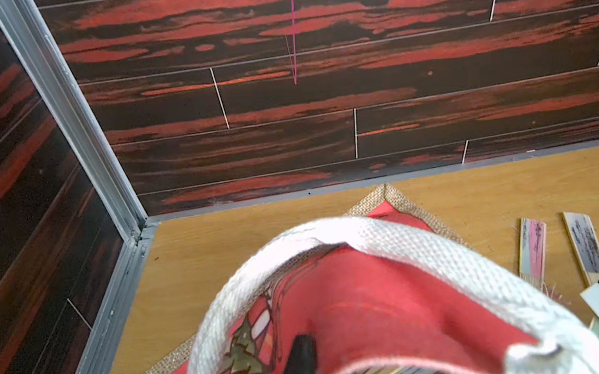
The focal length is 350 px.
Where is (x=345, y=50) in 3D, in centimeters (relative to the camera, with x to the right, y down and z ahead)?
(7.4, -20.3, 53.4)

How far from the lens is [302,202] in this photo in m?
0.675

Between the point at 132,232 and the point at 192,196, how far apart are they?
0.129 metres

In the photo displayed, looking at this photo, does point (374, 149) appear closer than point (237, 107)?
No

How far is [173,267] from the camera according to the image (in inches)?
24.13

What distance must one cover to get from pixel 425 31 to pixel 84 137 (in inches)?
22.37

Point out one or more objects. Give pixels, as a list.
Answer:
- white handle (396, 237)

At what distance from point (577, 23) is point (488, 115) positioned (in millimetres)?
191

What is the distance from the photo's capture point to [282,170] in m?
0.674

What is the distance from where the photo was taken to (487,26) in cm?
52.9

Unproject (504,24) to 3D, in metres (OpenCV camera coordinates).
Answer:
(0.330, -0.245, 0.530)

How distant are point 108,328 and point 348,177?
1.535 ft

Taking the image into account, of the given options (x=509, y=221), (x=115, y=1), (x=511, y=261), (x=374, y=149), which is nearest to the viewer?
(x=115, y=1)

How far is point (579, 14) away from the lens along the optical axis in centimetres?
52.9

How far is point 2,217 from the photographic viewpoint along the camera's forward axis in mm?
449

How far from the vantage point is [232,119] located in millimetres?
597

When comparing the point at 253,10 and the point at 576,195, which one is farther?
the point at 576,195

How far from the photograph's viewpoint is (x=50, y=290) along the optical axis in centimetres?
51.9
